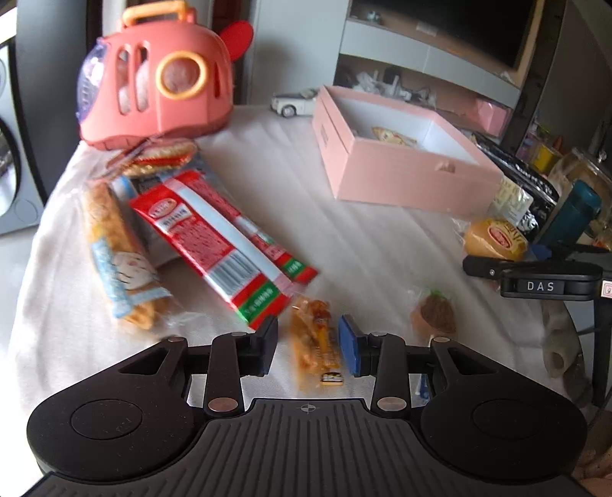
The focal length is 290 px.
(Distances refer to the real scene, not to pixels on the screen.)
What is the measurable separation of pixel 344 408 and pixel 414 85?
226.3 centimetres

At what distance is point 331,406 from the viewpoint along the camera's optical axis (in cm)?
6.1

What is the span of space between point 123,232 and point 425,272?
9.20 inches

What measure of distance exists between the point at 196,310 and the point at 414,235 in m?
0.202

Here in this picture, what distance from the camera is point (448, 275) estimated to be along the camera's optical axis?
0.230m

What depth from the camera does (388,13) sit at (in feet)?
3.928

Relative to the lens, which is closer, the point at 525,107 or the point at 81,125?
the point at 81,125

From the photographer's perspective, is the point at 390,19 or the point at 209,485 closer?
the point at 209,485

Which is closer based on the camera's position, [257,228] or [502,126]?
[257,228]

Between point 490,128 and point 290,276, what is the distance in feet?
8.538

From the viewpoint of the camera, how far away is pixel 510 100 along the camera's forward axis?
171.0cm

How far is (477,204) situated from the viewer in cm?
29.8

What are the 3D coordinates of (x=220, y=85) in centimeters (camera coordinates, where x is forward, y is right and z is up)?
(30.5, -10.9, 21.0)

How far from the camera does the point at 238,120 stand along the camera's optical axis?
38.1 centimetres

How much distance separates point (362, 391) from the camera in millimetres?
151

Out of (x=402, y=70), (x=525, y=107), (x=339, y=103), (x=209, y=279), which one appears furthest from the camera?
(x=525, y=107)

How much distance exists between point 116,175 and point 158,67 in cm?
13.6

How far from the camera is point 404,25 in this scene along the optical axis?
1277 millimetres

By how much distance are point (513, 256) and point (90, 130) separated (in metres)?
0.483

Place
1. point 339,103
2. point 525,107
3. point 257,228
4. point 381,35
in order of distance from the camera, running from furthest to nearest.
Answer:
point 525,107 > point 381,35 > point 339,103 > point 257,228

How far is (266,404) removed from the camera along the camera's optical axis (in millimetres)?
62

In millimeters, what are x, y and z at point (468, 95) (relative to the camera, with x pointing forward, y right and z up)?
(1833, 1337, 1306)

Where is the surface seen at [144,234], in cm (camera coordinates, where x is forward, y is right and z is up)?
(18.9, -12.1, 1.4)
